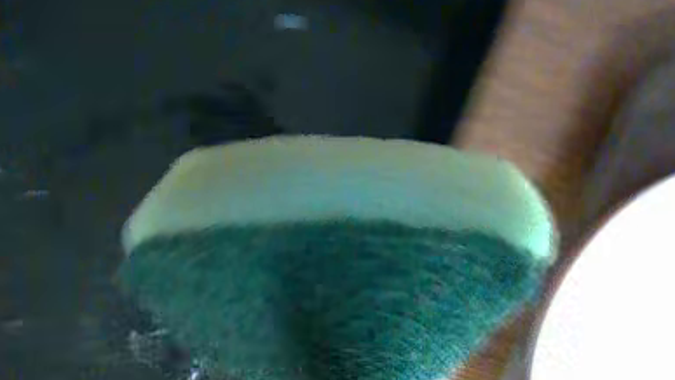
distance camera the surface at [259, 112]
The surface at [259, 112] sits about 22.6cm away.
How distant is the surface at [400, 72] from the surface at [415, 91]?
Close to 1.0cm.
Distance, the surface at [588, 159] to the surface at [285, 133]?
My estimate is 13.8cm.
